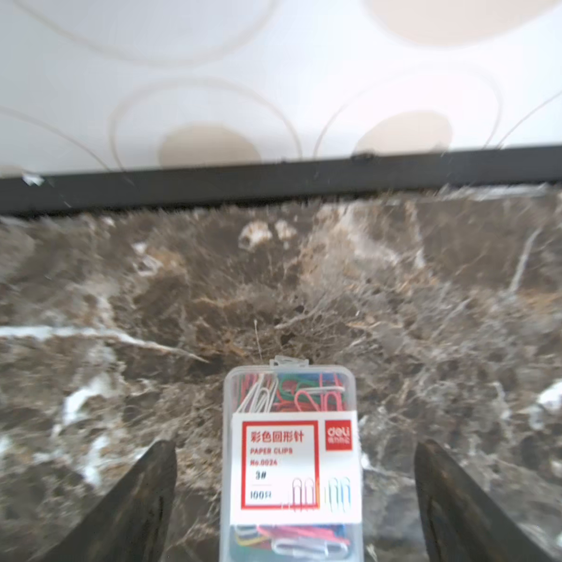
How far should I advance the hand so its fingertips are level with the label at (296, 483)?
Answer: 1 centimeter
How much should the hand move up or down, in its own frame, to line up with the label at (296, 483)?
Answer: down: 0.028 meters
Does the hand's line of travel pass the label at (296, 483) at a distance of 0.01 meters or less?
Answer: nope
